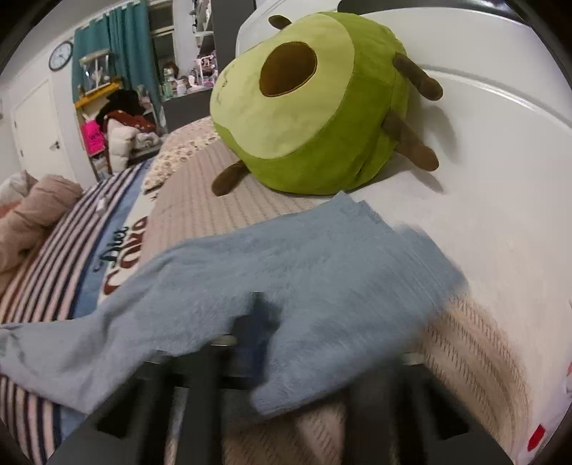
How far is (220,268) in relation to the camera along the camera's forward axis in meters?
0.169

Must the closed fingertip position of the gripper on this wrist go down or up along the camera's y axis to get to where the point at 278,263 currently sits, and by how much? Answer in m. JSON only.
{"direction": "up", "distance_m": 0.022}

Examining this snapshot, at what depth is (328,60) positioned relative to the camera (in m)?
0.172

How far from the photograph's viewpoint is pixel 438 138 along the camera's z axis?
197mm

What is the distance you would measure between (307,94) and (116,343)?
297 millimetres

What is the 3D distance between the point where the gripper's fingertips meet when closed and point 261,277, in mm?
28

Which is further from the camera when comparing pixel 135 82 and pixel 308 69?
pixel 135 82

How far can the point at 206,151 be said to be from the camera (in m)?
0.383

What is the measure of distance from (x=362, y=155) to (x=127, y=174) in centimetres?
98.7

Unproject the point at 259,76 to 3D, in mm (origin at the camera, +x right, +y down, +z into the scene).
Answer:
(-28, -216, 224)

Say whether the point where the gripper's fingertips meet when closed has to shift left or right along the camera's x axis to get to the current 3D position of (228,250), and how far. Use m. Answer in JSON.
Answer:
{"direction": "left", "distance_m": 0.044}

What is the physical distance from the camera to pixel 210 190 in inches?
11.60

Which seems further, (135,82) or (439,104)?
(135,82)

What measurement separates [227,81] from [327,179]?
0.818 feet

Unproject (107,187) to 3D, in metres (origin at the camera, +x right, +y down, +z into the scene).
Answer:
(-0.753, -0.242, 0.718)

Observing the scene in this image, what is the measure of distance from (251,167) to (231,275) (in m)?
0.173

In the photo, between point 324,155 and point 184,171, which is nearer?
point 324,155

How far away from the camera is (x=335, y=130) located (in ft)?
0.629

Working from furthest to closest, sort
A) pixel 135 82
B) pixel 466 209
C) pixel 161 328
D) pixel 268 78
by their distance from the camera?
pixel 135 82, pixel 268 78, pixel 466 209, pixel 161 328

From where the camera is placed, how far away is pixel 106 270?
12.60 inches

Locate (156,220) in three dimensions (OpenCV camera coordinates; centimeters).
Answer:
(-18.2, -3.3, 28.5)

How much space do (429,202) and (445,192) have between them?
29 mm

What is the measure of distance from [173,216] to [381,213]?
9.91 inches

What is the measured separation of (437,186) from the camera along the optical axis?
18.2 centimetres

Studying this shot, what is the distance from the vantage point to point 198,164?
35.9 cm

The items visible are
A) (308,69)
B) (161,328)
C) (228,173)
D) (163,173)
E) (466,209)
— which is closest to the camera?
(161,328)

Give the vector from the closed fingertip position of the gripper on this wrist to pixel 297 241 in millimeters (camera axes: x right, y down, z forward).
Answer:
(13, -38, 41)
